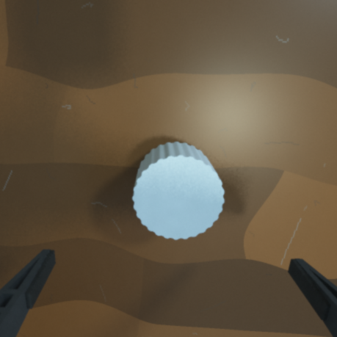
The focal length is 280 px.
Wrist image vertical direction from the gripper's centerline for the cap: up
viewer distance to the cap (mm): 116
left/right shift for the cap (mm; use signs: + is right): 3
